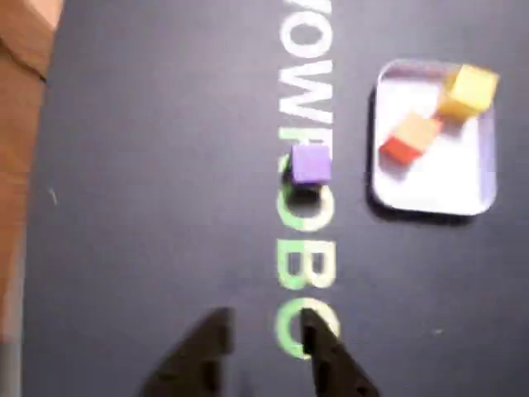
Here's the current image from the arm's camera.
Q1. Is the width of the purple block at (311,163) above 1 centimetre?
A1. yes

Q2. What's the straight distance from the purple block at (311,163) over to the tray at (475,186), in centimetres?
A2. 14.2 centimetres

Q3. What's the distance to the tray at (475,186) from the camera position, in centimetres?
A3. 23.7 centimetres

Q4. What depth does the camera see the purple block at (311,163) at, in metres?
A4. 0.215 metres

